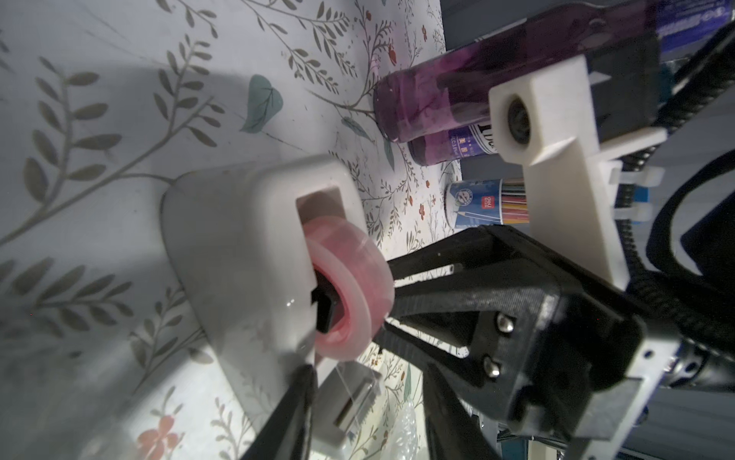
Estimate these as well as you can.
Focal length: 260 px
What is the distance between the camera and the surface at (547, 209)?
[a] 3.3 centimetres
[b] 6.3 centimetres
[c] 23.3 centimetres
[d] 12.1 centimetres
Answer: d
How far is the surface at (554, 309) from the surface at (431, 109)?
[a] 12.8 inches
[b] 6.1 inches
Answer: b
